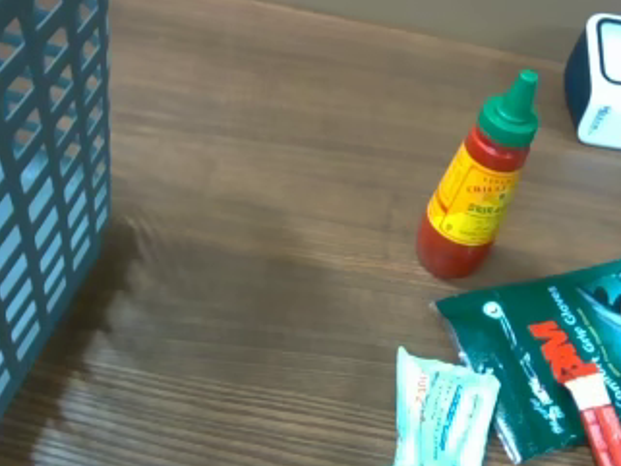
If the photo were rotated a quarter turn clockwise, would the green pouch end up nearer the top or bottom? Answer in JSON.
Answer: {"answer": "bottom"}
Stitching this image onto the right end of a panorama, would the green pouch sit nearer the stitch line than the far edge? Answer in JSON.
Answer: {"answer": "no"}
